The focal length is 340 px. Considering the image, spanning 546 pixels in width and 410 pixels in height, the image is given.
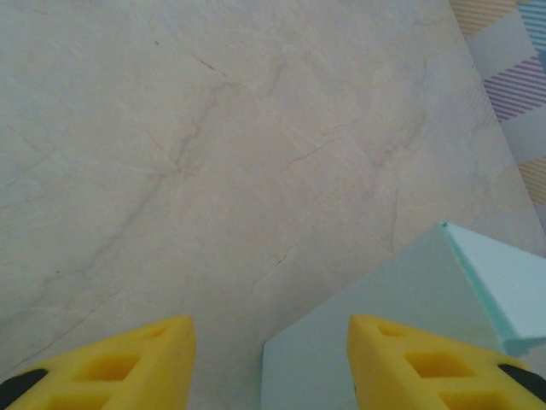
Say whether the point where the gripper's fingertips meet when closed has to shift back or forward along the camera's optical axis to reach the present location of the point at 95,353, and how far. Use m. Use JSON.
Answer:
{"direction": "back", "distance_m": 0.023}

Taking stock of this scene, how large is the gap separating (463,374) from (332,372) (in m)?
0.06

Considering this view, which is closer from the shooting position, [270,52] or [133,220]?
[133,220]

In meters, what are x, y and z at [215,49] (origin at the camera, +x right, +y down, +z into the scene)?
(-0.031, -0.091, 0.194)

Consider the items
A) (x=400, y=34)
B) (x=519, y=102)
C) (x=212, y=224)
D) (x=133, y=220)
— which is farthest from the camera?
(x=519, y=102)

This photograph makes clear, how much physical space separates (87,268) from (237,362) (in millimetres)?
76

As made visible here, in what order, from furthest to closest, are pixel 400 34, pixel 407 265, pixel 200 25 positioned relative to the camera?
pixel 400 34 > pixel 200 25 > pixel 407 265

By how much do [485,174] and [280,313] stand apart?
0.42m

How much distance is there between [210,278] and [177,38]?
128 mm

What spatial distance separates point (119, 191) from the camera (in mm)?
138

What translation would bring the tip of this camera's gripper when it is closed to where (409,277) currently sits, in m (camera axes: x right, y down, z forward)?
(0.045, -0.012, 0.015)

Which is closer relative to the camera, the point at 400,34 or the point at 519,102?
the point at 400,34

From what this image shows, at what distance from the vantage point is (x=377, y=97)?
309 mm

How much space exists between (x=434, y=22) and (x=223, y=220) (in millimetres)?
513

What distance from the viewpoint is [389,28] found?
37.5 cm

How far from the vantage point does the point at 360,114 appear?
11.06 inches

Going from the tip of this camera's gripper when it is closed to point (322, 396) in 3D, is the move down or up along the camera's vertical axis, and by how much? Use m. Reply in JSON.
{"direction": "down", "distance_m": 0.031}

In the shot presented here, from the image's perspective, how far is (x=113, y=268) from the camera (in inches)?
5.05

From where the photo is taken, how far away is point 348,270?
0.710ft

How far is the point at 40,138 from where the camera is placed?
0.12 metres

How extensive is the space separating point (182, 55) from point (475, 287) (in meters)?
0.17

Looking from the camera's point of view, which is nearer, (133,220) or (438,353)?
(438,353)

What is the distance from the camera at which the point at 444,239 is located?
0.10 meters

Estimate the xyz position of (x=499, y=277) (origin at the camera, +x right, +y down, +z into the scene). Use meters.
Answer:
(0.067, 0.021, 0.096)

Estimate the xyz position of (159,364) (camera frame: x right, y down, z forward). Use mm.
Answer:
(-22, 31, 66)

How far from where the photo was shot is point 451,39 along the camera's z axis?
20.96 inches

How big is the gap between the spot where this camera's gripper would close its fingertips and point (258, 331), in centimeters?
7.4
